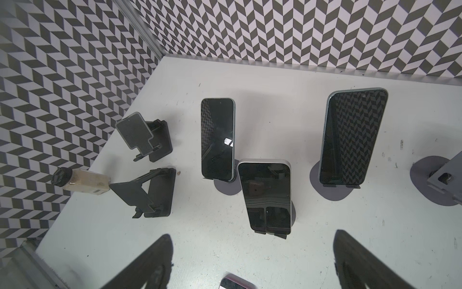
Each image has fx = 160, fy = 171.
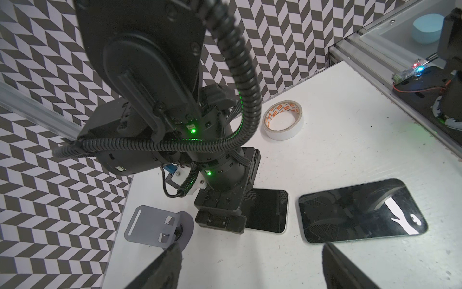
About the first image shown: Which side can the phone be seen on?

Right

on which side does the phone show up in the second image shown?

Right

